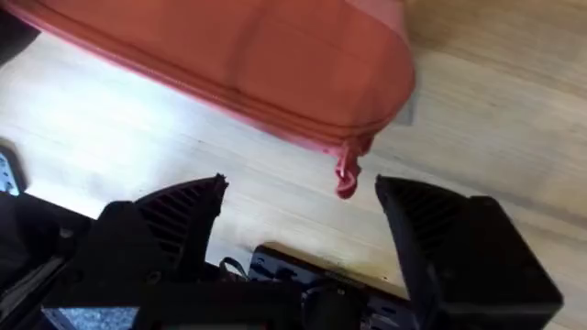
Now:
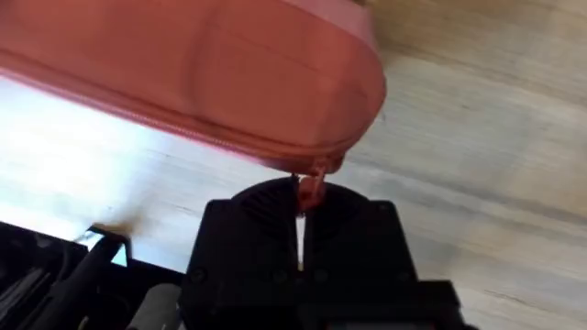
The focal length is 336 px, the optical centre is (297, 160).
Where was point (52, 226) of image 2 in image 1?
[85, 206]
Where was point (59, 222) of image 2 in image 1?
[92, 202]
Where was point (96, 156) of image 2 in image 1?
[133, 138]
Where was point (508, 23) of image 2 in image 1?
[539, 21]
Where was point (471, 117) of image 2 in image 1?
[498, 116]
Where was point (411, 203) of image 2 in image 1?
hidden
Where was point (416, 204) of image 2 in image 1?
hidden
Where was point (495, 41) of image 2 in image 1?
[525, 39]
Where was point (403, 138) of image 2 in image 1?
[428, 135]
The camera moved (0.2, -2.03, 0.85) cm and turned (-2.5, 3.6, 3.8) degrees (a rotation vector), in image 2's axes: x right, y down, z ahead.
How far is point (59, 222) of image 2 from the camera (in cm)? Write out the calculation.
In image 1: (92, 202)
Lens distortion: small
With the camera's turn undone = (92, 202) rotated by (2.5, -3.6, -3.8) degrees = (66, 203)
Parallax in y = 203 − 222 = -19 px
Pixels from centre = 203 − 160 = 43 px
Depth = (focal length × move down − pixels from centre × move ahead) ÷ parallax = (336 × (-2.03) − 43 × 0.85) ÷ (-19) = (-682.08 − 36.55) ÷ (-19) = -718.63 ÷ (-19) = 37.8 cm
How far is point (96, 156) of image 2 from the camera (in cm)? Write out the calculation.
In image 1: (133, 138)
Lens distortion: small
With the camera's turn undone = (133, 138) rotated by (2.5, -3.6, -3.8) degrees = (104, 134)
Parallax in y = 134 − 156 = -22 px
Pixels from centre = 134 − 160 = -26 px
Depth = (focal length × move down − pixels from centre × move ahead) ÷ parallax = (336 × (-2.03) − (-26) × 0.85) ÷ (-22) = (-682.08 − (-22.1)) ÷ (-22) = -659.98 ÷ (-22) = 30.0 cm
